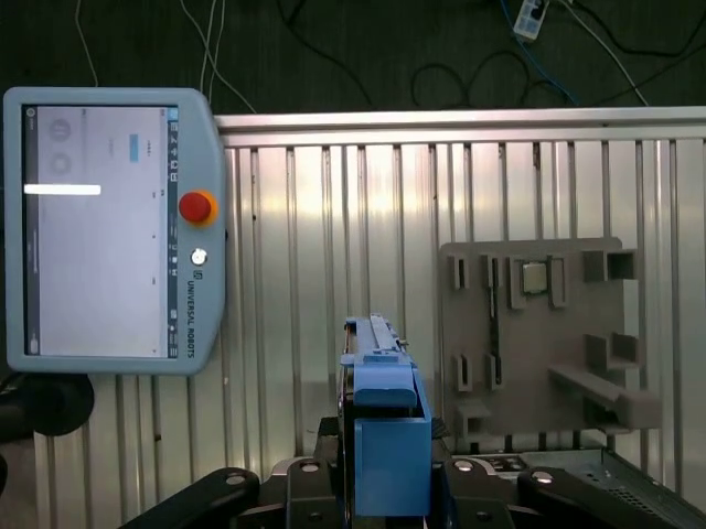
Which is nearer to the camera, would you say: the point at (x=245, y=200) or the disk at (x=383, y=423)? Reply in plain English. Answer: The disk at (x=383, y=423) sits closer.
How much deeper does the point at (x=351, y=107) sit in the image than the slatted table at (x=288, y=244) (mm)? Reply in plain English. Answer: Roughly 838 mm.
Tell me the distance from the viewpoint to the pendant at (x=105, y=231). I need it in mm. Reply in plain English. Answer: It's 452 mm away.
Distance from the point at (x=351, y=107) to the disk at (x=383, y=423) (mm)? Reply in plain English. Answer: Roughly 1321 mm in a straight line.
